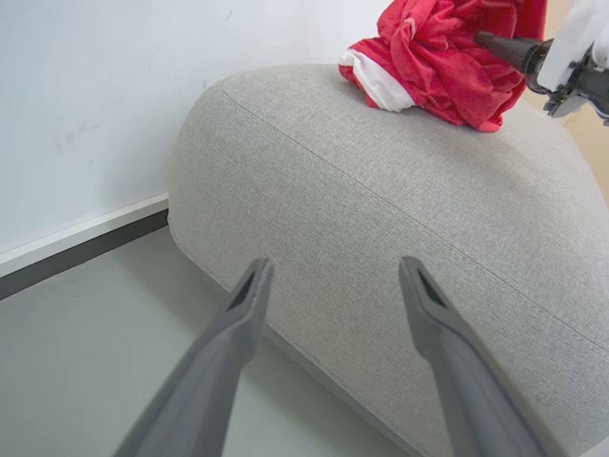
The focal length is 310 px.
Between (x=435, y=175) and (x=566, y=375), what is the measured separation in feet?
0.666

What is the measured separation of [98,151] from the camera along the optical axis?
0.430 metres

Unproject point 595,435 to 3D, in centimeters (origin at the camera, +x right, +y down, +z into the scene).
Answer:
(25.5, 18.2, 23.4)

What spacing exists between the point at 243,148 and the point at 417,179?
17.4 centimetres

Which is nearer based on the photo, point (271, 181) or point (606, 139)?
point (271, 181)

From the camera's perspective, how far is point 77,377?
0.387 meters

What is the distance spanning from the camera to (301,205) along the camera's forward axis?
298 millimetres

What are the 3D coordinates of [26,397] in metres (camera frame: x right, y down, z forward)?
(-0.321, 0.194, 0.357)

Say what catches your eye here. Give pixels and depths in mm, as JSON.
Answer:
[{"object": "clothing", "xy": [443, 56], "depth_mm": 332}]

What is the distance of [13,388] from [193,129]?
1.201 ft

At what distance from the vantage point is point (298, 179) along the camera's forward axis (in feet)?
0.981

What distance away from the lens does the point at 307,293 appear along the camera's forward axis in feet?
1.059

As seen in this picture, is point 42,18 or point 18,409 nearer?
point 42,18

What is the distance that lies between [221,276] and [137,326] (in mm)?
164

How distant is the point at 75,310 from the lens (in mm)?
448

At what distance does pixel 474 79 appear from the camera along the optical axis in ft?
1.077

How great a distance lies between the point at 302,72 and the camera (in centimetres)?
38.9

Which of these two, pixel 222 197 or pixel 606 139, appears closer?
pixel 222 197
